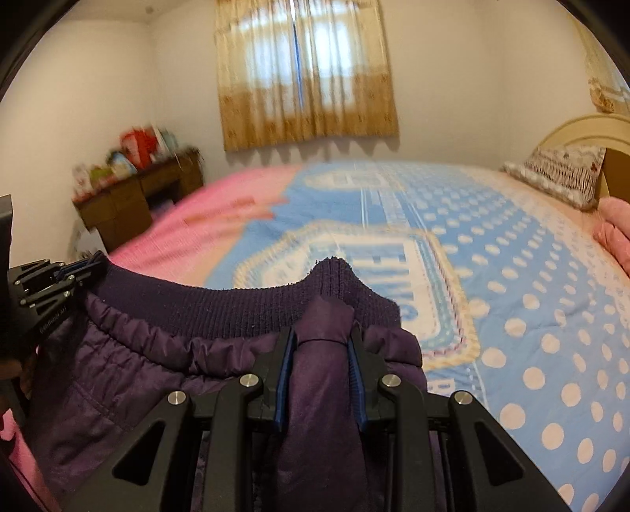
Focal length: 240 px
### Does pixel [321, 97] fall at a range of less than 35 inches from the camera? (yes/no)
No

### Let me know the depth of pixel [497, 201].
22.4 inches

### I'm checking: the bed cover at pixel [512, 275] further than 6 inches from the camera? (yes/no)
Yes

### Please tell me the depth of pixel [393, 193] as seen from the camera.
25.3 inches

### Quick one: depth of pixel [453, 385]?
7.3 inches

